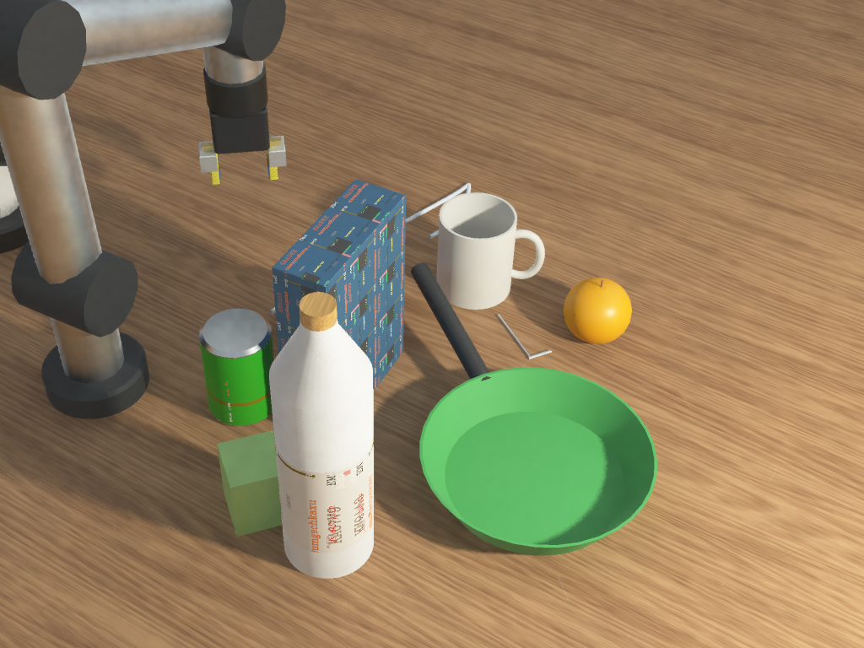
- Out of the block seen at [251, 482] and the hex key, which one is the farther away?
= hex key
- Check whether the width of the bottle is under 0.04 meters.
= No
- What's nearer the camera in this picture, the pan or the bottle?
= bottle
- What is the distance between the hex key seen at [520, 344] and the pan seen at [531, 450], measured point to point, in m? Digits only.
= 0.162
- distance the block seen at [251, 482] and the bottle seen at [324, 443]
(in m) Digits only.
= 0.151
